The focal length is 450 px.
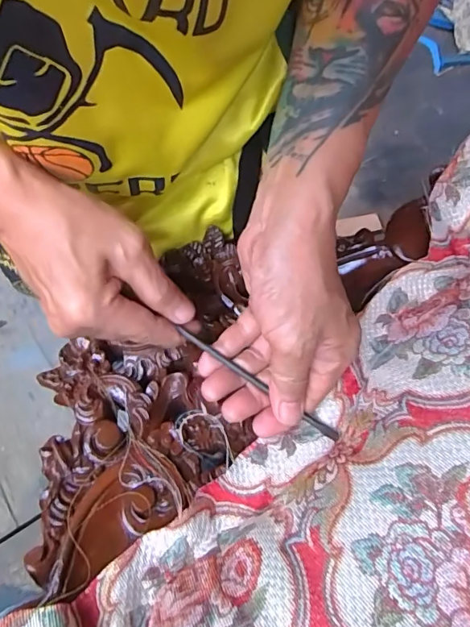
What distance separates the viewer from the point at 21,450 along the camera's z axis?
100.3 centimetres

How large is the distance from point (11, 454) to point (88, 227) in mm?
908

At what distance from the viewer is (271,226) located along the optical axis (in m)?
0.27

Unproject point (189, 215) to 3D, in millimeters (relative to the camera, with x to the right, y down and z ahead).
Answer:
(-38, -82, 382)

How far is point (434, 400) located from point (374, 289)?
9.5 centimetres

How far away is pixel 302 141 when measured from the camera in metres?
0.26

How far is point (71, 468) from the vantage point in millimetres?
294

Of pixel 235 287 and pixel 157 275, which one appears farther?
pixel 235 287

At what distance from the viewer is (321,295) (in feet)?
0.84

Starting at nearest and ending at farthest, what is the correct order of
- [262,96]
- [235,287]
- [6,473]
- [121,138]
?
[121,138], [262,96], [235,287], [6,473]

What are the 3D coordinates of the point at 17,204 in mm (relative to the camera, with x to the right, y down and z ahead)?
(-125, -63, 262)

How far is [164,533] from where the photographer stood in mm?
263

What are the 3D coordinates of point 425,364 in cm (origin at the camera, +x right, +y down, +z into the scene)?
(11.5, 3.1, 27.5)

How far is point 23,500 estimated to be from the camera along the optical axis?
0.96 metres

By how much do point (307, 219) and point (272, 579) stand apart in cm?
18.5

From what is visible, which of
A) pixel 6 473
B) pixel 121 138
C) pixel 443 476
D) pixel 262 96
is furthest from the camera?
pixel 6 473

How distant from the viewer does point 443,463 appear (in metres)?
0.24

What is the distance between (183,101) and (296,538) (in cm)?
26.3

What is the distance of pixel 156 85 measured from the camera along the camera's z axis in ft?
0.89

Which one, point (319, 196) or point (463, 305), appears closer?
point (319, 196)

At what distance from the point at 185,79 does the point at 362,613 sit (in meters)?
0.29

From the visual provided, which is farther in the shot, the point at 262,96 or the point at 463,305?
the point at 262,96

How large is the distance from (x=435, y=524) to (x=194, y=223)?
0.907ft
